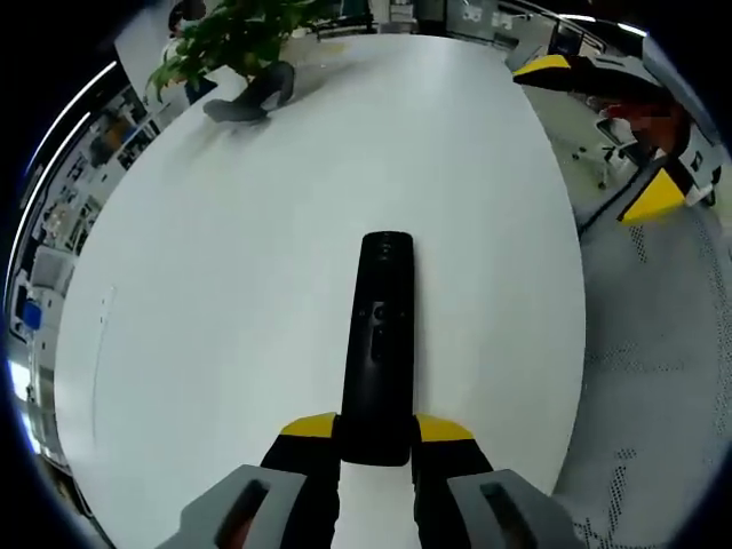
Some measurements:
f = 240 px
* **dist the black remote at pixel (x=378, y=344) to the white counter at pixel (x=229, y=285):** 14.8 cm
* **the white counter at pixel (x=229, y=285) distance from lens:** 18.4 cm
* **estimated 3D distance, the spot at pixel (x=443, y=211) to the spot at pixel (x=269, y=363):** 18.5 cm
